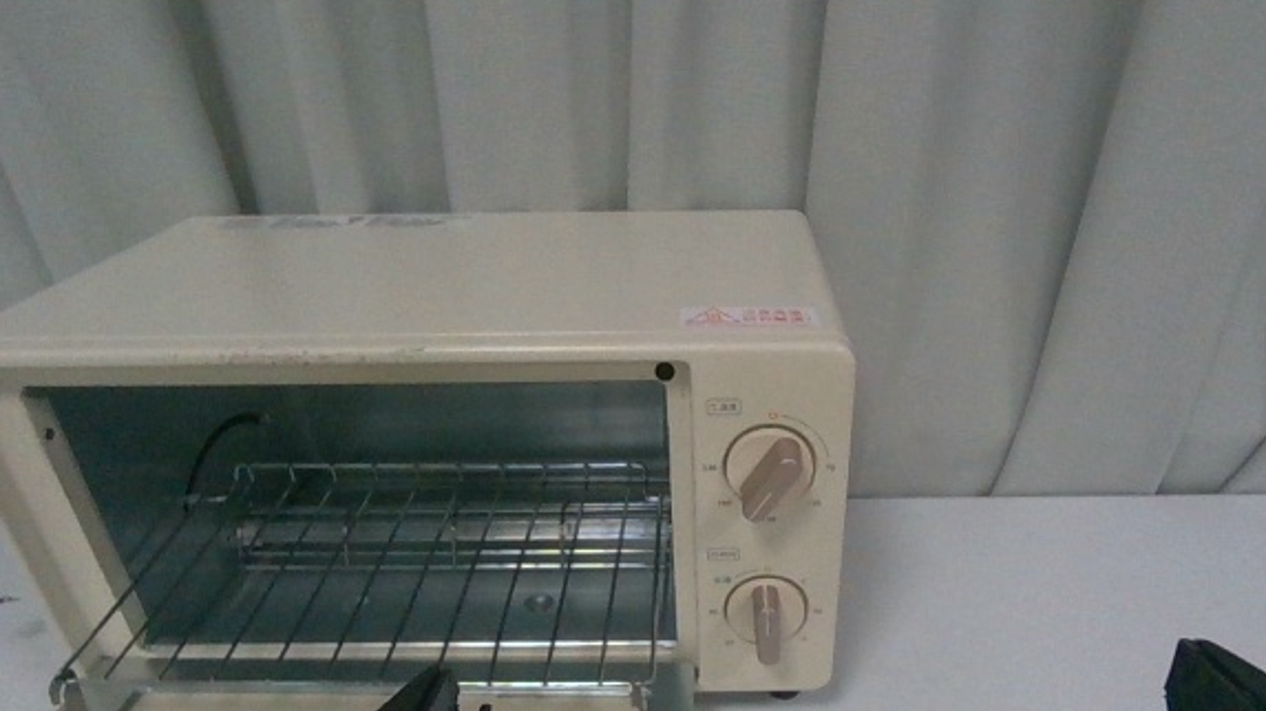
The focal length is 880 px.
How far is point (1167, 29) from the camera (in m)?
0.430
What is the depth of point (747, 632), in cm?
40.3
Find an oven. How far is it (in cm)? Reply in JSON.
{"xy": [321, 458], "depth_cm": 54.9}
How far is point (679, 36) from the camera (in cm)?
44.9
